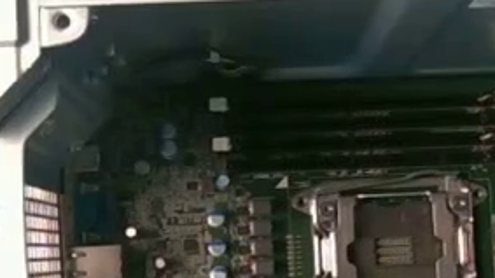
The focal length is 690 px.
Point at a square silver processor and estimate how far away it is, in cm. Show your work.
Location: (392, 240)
Opposite edges: (315, 256), (473, 244)
Size in pixels = √((473 - 315)² + (256 - 244)²) = 158 px
Physical size ≈ 8.3 cm
Depth = focal length × physical size / size in pixels = 690 × 8.3 / 158 = 36.2 cm
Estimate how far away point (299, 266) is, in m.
0.361
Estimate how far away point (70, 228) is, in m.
0.336
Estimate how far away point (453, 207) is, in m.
0.360
